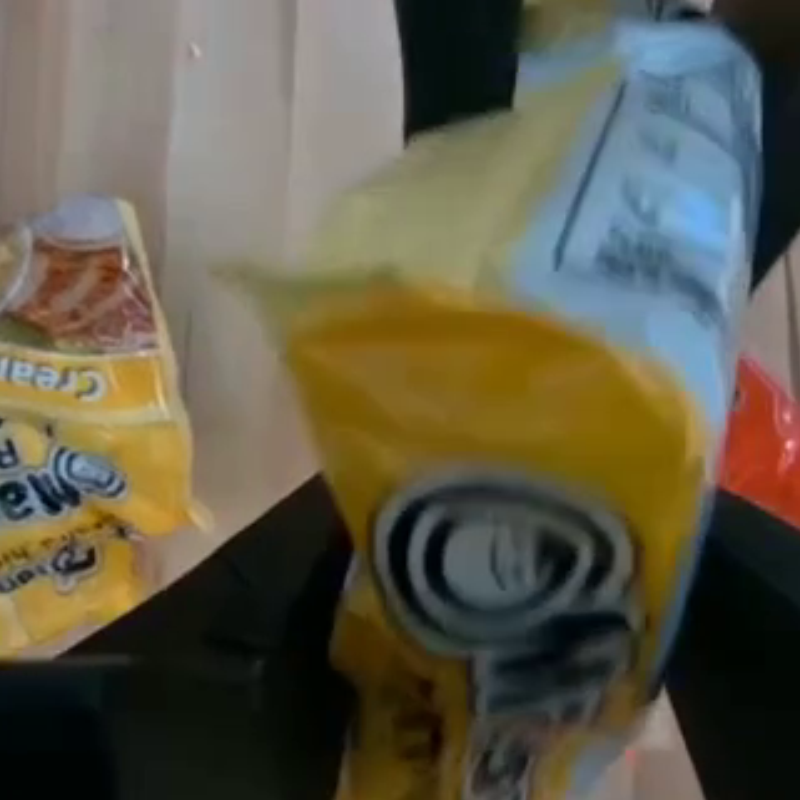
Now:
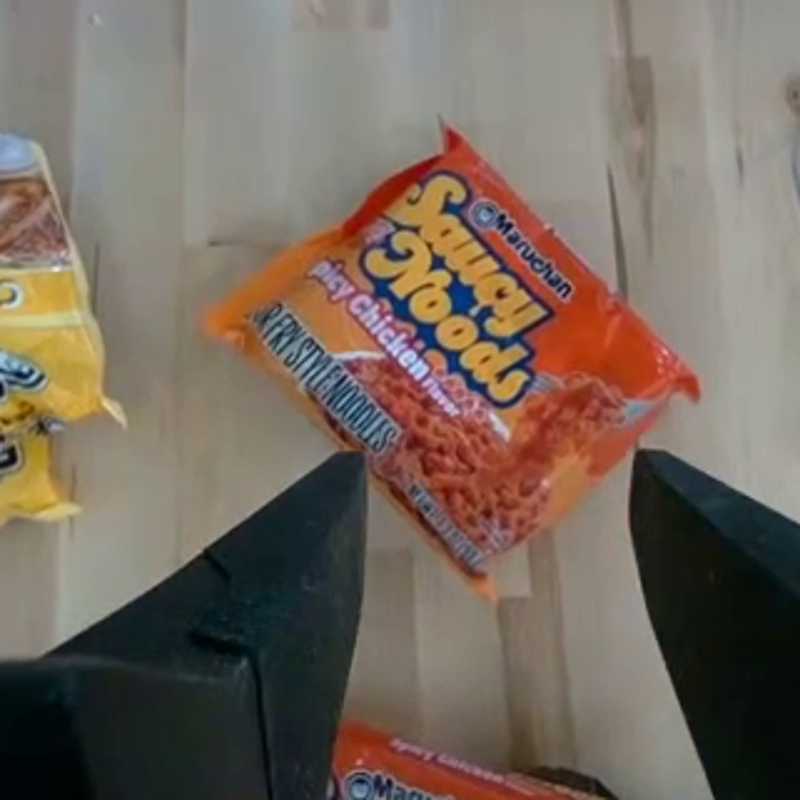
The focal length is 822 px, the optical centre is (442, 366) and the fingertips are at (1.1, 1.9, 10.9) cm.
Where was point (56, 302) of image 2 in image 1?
[140, 393]
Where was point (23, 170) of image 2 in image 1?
[108, 240]
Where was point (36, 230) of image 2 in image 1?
[120, 310]
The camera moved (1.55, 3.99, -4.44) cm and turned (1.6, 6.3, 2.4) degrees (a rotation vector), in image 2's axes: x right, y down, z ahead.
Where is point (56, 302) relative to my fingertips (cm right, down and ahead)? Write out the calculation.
Match in image 1: (140, 393)
Lens distortion: small
With the camera's turn undone = (140, 393) rotated by (-1.6, -6.3, -2.4) degrees = (34, 433)
Shift in y = 433 - 302 = 131 px
Pixels from centre = 433 - 366 = 67 px
Depth = (focal length * move down - pixels from centre * move ahead) / shift = (822 * 3.99 - 67 * (-4.44)) / 131 = (3279.78 - (-297.48)) / 131 = 3577.26 / 131 = 27.3 cm
Right of the camera = (x - centre x) * depth / focal length = (56 - 442) * 27.3 / 822 = -12.8 cm
Down from the camera = (y - centre y) * depth / focal length = (302 - 366) * 27.3 / 822 = -2.1 cm
Offset = (right, down, depth) - fingertips = (-12.8, -2.1, 27.3) - (1.1, 1.9, 10.9) = (-13.9, -4.0, 16.4) cm
Would closing now pinch that exact spot? no
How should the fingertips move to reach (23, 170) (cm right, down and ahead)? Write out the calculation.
Match in image 1: (108, 240)
Lens distortion: small
With the camera's turn undone = (108, 240) rotated by (-1.6, -6.3, -2.4) degrees = (-6, 274)
Shift in y = 274 - 170 = 104 px
Pixels from centre = 274 - 366 = -92 px
Depth = (focal length * move down - pixels from centre * move ahead) / shift = (822 * 3.99 - (-92) * (-4.44)) / 104 = (3279.78 - 408.48) / 104 = 2871.3 / 104 = 27.6 cm
Right of the camera ~ -14.2 cm
Down from the camera ~ -6.7 cm
Offset = (right, down, depth) - fingertips = (-14.2, -6.7, 27.6) - (1.1, 1.9, 10.9) = (-15.3, -8.6, 16.7) cm
Would closing now pinch that exact spot? no
